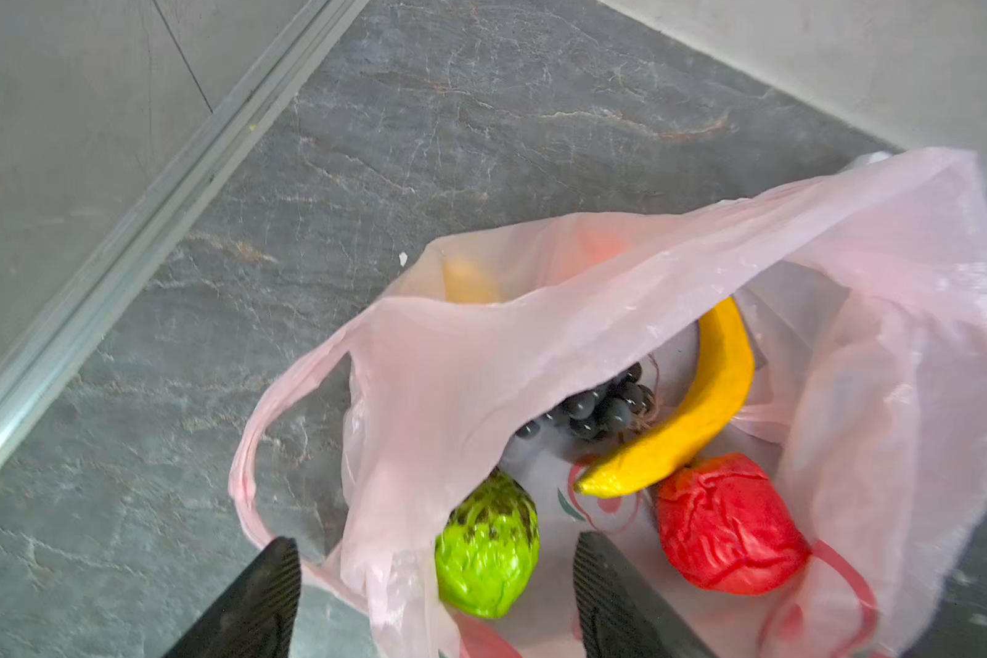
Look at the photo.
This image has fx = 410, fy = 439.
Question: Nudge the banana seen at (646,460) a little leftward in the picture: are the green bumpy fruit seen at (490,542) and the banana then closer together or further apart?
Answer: closer together

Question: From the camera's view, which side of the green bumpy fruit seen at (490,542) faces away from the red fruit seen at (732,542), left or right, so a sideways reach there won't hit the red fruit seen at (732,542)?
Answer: left

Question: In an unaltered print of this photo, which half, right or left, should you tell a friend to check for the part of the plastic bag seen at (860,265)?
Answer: right

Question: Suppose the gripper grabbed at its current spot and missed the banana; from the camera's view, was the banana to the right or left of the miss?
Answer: right

